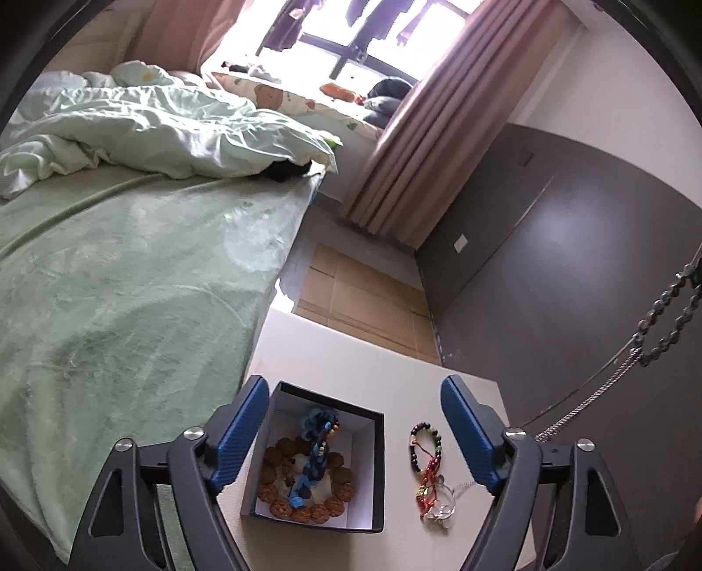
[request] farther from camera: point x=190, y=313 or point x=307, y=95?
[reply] Point x=307, y=95.
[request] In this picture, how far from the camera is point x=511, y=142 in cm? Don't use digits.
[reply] One hundred fourteen centimetres.
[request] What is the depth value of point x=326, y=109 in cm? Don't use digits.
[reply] One hundred twenty-nine centimetres.
